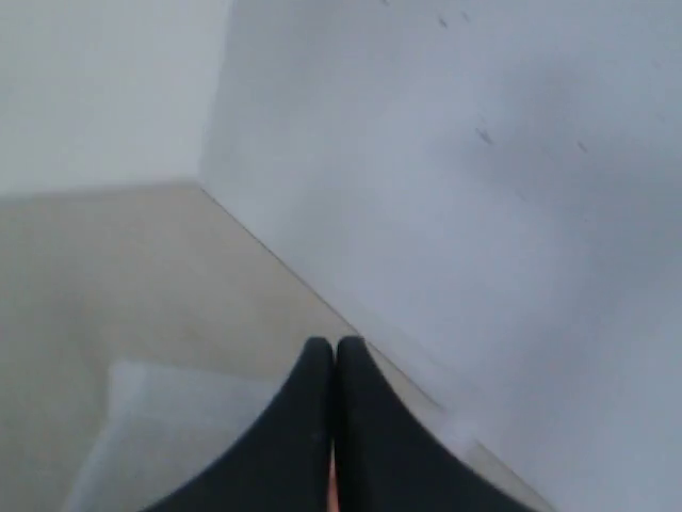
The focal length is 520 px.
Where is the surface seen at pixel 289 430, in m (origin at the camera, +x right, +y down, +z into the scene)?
(-0.008, 0.029, 0.079)

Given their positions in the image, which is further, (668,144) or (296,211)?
(296,211)

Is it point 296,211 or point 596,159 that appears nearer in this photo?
point 596,159

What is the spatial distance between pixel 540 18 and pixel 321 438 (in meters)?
0.467

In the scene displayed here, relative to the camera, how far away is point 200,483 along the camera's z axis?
2.56 inches

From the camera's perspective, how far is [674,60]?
0.389 m

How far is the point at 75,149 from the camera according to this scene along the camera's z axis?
0.779m

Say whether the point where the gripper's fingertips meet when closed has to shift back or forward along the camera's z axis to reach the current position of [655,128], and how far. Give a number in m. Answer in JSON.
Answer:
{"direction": "forward", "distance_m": 0.285}

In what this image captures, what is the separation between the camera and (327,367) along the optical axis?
0.100m

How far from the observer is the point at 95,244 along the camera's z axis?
2.434 feet

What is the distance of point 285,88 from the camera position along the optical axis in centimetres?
71.3

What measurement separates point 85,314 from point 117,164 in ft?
1.008

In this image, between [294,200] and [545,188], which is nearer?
[545,188]

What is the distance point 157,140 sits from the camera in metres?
0.851

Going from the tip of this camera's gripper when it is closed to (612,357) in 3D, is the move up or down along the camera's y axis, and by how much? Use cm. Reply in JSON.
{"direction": "down", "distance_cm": 7.5}

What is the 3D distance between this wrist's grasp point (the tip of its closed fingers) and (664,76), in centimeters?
39.6

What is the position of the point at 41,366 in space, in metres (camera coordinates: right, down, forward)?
(-0.303, 0.133, 0.539)

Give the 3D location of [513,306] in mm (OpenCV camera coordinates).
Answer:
(172, 71, 523)

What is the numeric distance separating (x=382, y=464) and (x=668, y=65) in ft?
1.410

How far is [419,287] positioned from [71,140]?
54.2cm

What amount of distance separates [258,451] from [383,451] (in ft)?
0.057

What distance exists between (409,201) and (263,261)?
29.9 centimetres

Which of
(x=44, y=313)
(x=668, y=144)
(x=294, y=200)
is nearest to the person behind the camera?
(x=668, y=144)

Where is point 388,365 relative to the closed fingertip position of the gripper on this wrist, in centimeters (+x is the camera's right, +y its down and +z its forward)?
(6.2, 13.2, 54.3)

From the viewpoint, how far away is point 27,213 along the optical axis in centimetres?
76.8

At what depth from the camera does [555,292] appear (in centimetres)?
48.9

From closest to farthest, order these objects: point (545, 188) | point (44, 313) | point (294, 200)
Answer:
point (545, 188) → point (44, 313) → point (294, 200)
